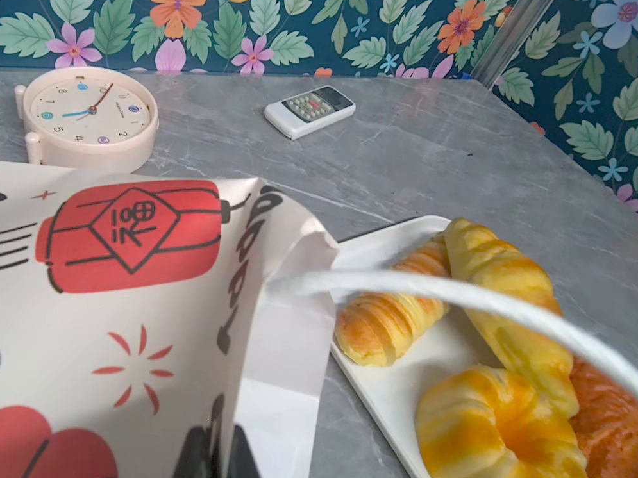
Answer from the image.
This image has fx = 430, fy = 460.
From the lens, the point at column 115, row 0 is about 44.3 cm away.
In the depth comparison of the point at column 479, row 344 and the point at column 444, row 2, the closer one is the point at column 479, row 344.
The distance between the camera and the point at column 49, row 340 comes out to 10.8 cm.
